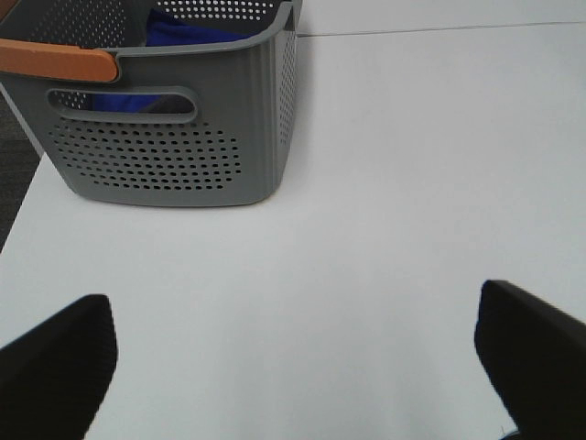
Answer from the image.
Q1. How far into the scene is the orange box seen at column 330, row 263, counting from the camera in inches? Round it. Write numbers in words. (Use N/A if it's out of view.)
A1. N/A

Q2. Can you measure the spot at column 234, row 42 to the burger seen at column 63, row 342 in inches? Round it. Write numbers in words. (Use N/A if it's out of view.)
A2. N/A

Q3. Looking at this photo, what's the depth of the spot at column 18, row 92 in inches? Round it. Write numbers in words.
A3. fifteen inches

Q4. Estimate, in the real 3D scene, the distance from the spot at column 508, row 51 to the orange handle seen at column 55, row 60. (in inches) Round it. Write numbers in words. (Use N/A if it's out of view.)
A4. twenty-four inches

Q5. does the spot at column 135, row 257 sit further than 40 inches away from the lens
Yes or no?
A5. no

